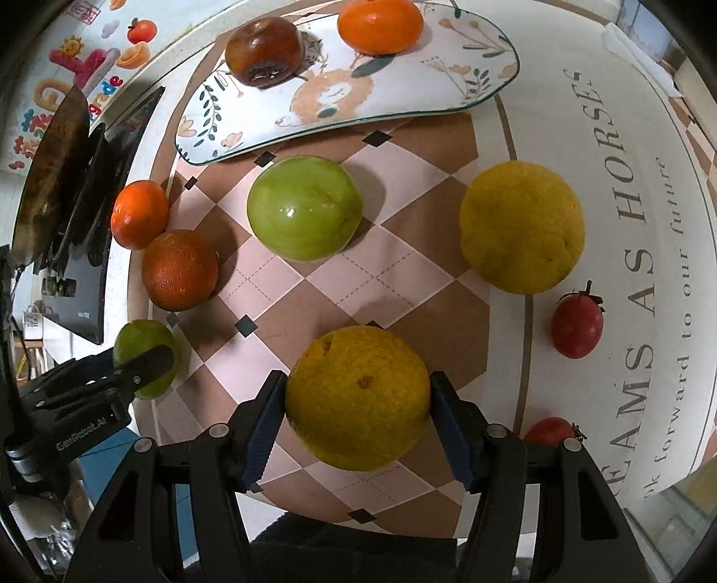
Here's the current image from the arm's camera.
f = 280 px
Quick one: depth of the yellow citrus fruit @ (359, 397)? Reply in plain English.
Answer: It's 86 mm away.
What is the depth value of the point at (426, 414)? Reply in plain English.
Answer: I'd estimate 97 mm.
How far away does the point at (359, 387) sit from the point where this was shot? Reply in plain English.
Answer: Roughly 87 mm from the viewpoint.
